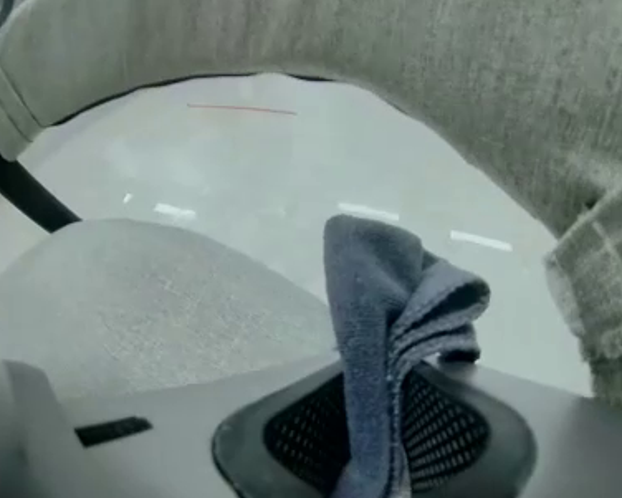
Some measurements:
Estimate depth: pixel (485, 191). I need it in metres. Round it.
0.85 metres.
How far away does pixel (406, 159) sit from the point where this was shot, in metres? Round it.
1.01 metres.
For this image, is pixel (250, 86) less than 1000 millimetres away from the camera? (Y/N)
N.
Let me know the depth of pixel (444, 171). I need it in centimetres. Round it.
94 centimetres.
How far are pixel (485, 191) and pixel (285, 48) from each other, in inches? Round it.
41 inches.
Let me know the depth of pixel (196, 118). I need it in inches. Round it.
59 inches.
